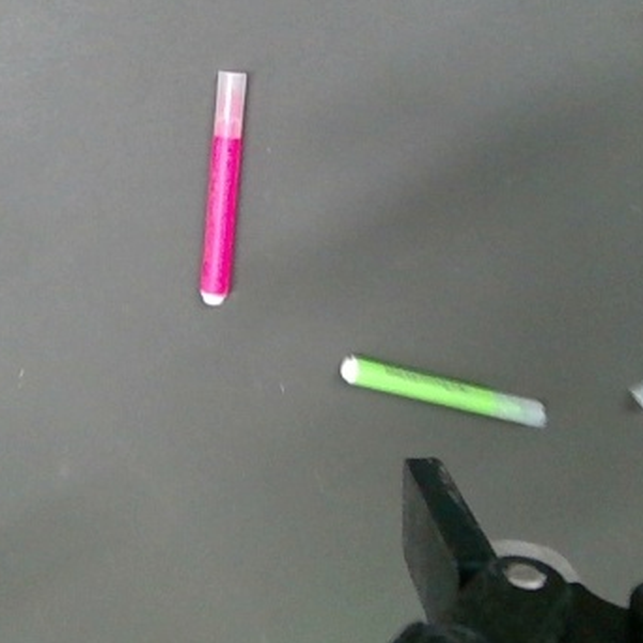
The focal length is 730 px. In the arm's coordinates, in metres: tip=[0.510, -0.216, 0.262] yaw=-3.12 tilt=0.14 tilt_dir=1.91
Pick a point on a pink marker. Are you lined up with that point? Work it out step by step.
Pink marker: pixel (226, 213)
Going straight down, the gripper lands at: (202, 237)
Error right in the picture ≈ 0.014 m
Error up in the picture ≈ 0.016 m
Picture right, in the arm's axes = (cos(yaw), sin(yaw)) = (cos(-3.12), sin(-3.12)) = (-1.000, -0.022)
Picture up, in the arm's axes = (-sin(yaw), cos(yaw)) = (0.022, -1.000)
Move = error right × picture right + error up × picture up = 0.014 × (-1.000, -0.022) + 0.016 × (0.022, -1.000) = (-0.014, -0.016) m
Goal = tip + move = (0.510, -0.216) + (-0.014, -0.016) = (0.496, -0.232) m
Length of the move = √((-0.014)² + (-0.016)²) = 0.021 m
Lined up (within 0.02 m)? 0.021 ≥ 0.02, so no
